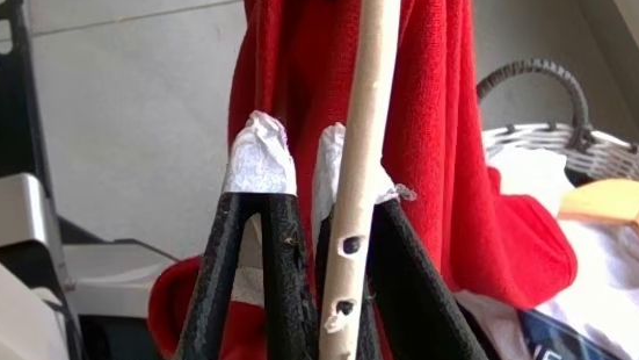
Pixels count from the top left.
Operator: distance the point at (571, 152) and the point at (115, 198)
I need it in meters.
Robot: 0.602
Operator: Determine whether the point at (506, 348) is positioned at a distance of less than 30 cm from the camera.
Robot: no
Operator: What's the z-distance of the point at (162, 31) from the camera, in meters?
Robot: 1.166
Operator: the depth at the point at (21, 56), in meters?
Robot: 0.566
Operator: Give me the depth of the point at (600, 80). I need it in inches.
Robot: 45.8
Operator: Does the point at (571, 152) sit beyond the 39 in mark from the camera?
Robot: no
